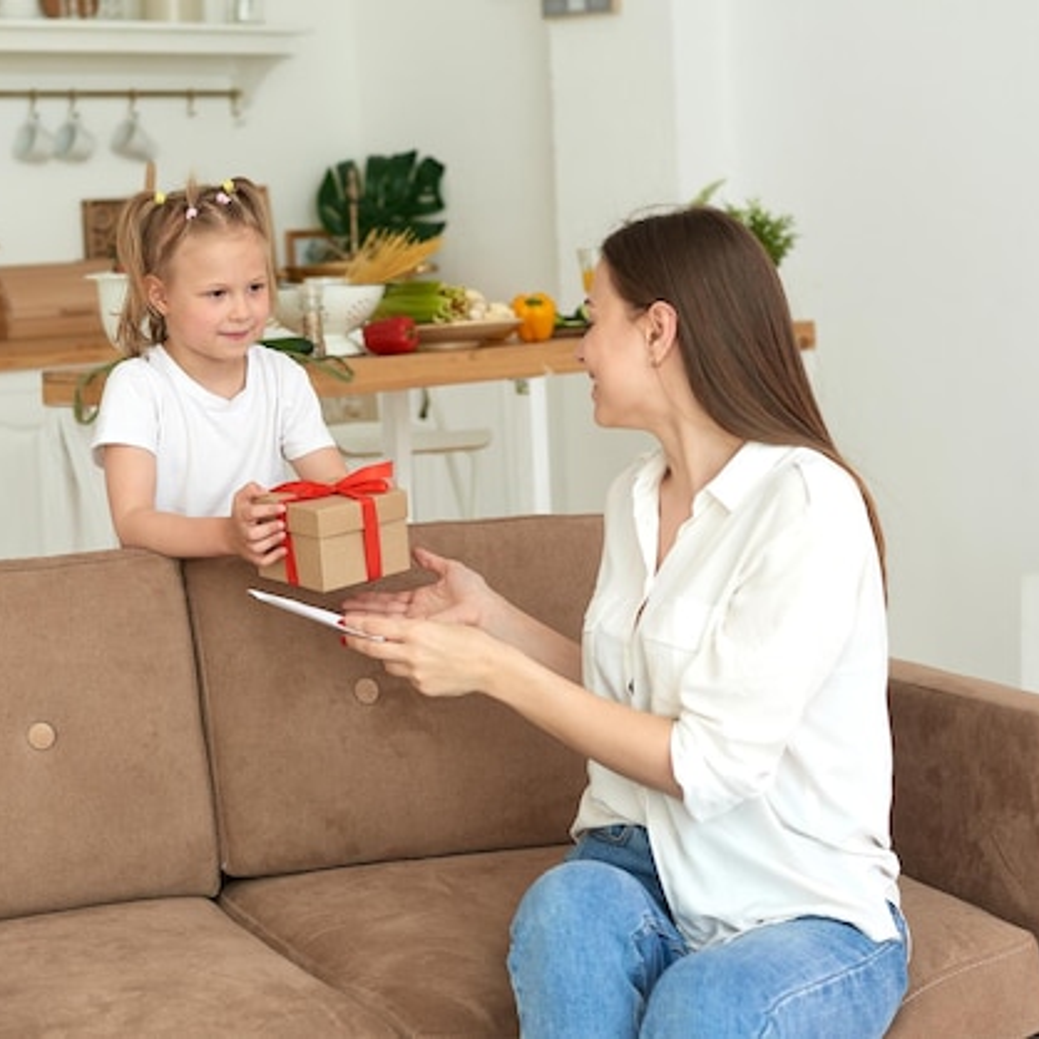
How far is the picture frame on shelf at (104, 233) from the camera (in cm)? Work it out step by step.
Edge pixels: (115, 198), (115, 268)
Real span ~ 17.8 cm
Span in pixels = 268 - 198 = 70 px
Focal length ~ 2220 px
Depth = focal length * real span / span in pixels = 2220 * 17.8 / 70 = 564.5 cm
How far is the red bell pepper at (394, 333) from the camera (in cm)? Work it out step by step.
Edge pixels: (362, 336), (419, 336)
Real span ~ 10.2 cm
Span in pixels = 419 - 362 = 57 px
Depth = focal length * real span / span in pixels = 2220 * 10.2 / 57 = 397.3 cm
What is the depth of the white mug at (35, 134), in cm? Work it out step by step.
Edge pixels: (32, 106), (32, 163)
Real span ~ 14.2 cm
Span in pixels = 163 - 106 = 57 px
Depth = focal length * real span / span in pixels = 2220 * 14.2 / 57 = 553.1 cm
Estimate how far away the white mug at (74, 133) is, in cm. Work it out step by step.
Edge pixels: (73, 96), (67, 162)
Real span ~ 16.4 cm
Span in pixels = sqrt((73 - 67)**2 + (162 - 96)**2) = 66 px
Depth = focal length * real span / span in pixels = 2220 * 16.4 / 66 = 551.6 cm
